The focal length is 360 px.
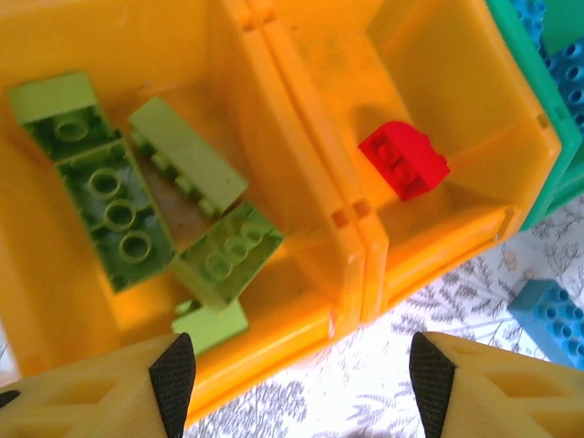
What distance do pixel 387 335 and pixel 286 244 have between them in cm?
8.6

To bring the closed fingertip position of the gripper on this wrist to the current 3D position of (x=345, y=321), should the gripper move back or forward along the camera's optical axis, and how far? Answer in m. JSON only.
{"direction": "forward", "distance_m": 0.076}

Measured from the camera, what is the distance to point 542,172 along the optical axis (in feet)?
0.599

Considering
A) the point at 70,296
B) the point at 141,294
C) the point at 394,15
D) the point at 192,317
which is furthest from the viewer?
the point at 394,15

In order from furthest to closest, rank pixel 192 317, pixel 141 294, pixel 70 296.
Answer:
pixel 141 294 → pixel 192 317 → pixel 70 296

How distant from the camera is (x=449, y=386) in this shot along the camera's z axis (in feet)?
0.235

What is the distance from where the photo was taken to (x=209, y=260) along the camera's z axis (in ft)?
0.530

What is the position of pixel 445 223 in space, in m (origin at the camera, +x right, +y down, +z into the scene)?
(0.092, 0.002, 0.216)

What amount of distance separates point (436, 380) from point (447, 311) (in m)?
0.172

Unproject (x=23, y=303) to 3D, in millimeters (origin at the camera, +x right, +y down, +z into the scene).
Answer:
(-84, 26, 108)

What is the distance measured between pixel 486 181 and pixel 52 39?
22.9 cm

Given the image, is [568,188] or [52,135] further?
[568,188]

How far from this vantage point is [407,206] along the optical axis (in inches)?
9.28

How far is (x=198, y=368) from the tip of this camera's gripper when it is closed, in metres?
0.081

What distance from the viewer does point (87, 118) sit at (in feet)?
0.514

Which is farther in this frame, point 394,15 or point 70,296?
point 394,15

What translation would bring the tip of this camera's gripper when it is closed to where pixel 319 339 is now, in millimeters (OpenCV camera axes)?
(10, 25, 80)

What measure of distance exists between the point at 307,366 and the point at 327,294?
57 mm

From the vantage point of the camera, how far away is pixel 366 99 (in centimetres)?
24.2

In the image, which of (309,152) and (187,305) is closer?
(309,152)

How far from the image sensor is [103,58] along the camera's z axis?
158mm

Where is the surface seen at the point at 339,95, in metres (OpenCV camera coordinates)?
(0.030, -0.083, 0.237)

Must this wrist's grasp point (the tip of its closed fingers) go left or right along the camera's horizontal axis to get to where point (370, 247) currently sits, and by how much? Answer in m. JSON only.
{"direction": "right", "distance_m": 0.028}

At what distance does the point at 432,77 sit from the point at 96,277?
0.223 metres

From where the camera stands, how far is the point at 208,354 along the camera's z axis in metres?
0.159

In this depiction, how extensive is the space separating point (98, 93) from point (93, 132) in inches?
0.94

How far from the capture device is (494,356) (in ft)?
0.242
